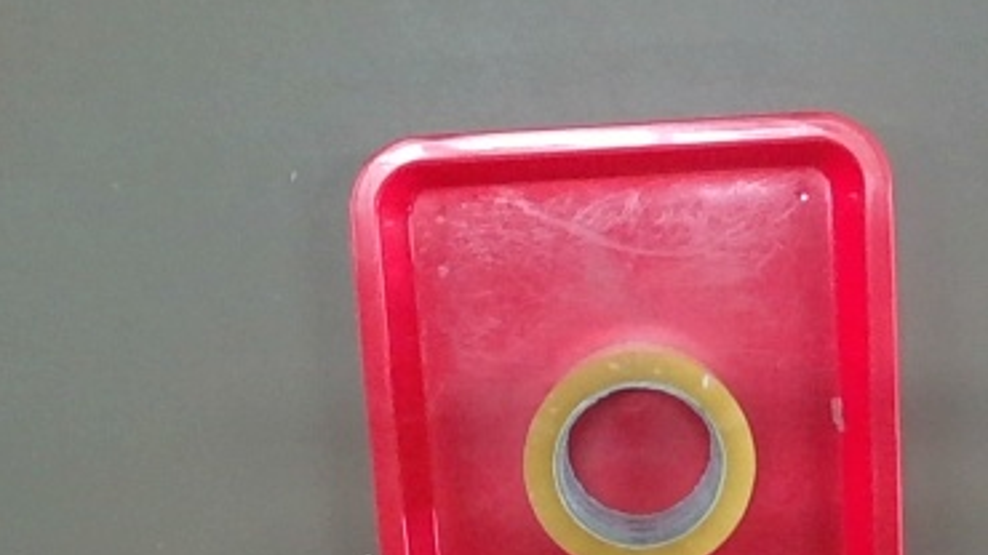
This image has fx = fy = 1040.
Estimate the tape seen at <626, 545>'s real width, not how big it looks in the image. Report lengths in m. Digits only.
0.112
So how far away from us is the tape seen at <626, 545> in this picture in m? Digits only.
0.508
